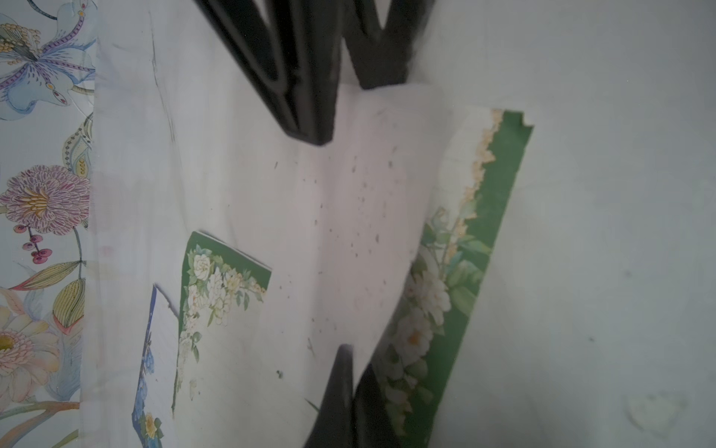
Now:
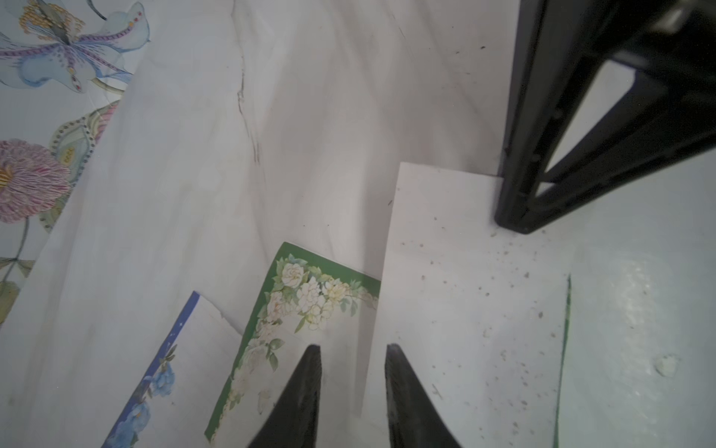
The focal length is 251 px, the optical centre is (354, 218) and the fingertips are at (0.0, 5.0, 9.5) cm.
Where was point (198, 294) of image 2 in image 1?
[156, 287]
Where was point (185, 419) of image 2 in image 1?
[163, 393]
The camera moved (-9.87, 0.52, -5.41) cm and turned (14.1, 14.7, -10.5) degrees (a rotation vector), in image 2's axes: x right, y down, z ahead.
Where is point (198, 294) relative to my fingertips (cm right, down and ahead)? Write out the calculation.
In image 1: (156, 287)
Lens distortion: small
With the camera's turn undone = (156, 287) rotated by (-14.1, -14.7, 10.5) degrees = (-35, 333)
Shift in x = -35 - 198 = -233 px
Pixels from centre = -35 - 354 = -389 px
Depth = (focal length × move right - pixels from centre × move ahead) / shift = (251 × (-9.87) - (-389) × (-5.41)) / (-233) = (-2477.37 - 2104.49) / (-233) = -4581.86 / (-233) = 19.7 cm
Right of the camera ≈ -12.3 cm
Down from the camera ≈ 5.6 cm
From the fingertips = (right, down, depth) - fingertips = (-12.3, 5.6, 19.7) - (0.0, 5.0, 9.5) = (-12.3, 0.6, 10.2) cm
Between the fingers? no
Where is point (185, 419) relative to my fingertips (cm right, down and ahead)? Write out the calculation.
In image 1: (163, 393)
Lens distortion: small
With the camera's turn undone = (163, 393) rotated by (-14.1, -14.7, 10.5) degrees = (-120, 530)
Shift in x = -120 - 185 = -305 px
Pixels from centre = -120 - 354 = -474 px
Depth = (focal length × move right - pixels from centre × move ahead) / shift = (251 × (-9.87) - (-474) × (-5.41)) / (-305) = (-2477.37 - 2564.34) / (-305) = -5041.71 / (-305) = 16.5 cm
Right of the camera ≈ -11.2 cm
Down from the camera ≈ 12.4 cm
From the fingertips = (right, down, depth) - fingertips = (-11.2, 12.4, 16.5) - (0.0, 5.0, 9.5) = (-11.2, 7.4, 7.0) cm
Between the fingers? no
